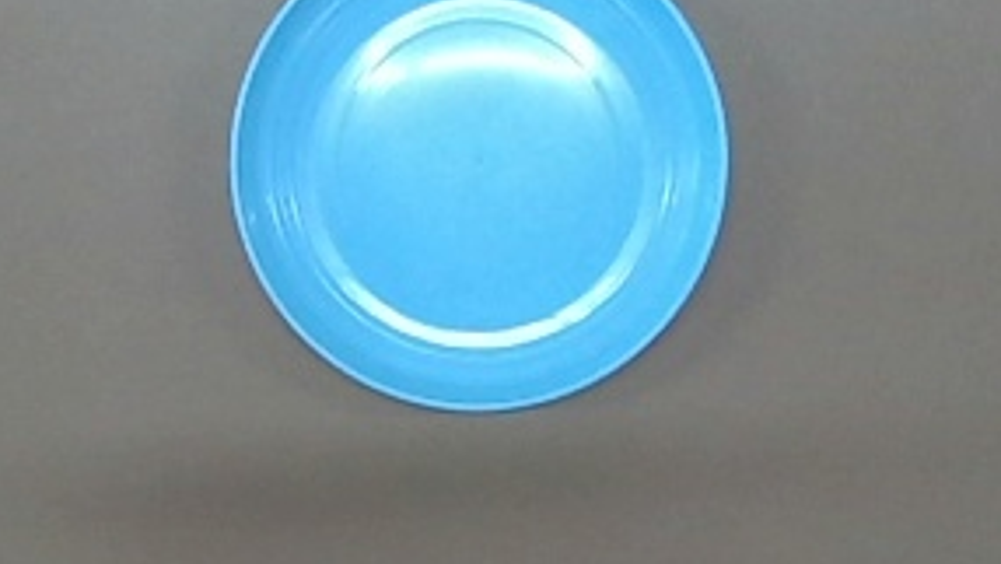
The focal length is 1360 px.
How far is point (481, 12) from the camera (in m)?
0.547
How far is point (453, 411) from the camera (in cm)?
55.5
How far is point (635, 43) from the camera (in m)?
0.543
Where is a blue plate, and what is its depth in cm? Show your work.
Pixel: (477, 124)
Edges: (232, 161), (726, 161)
Size in pixels = 726 − 232 = 494 px
Actual size ≈ 19.6 cm
Distance = focal length × actual size ÷ size in pixels = 1360 × 19.6 ÷ 494 = 54.0 cm
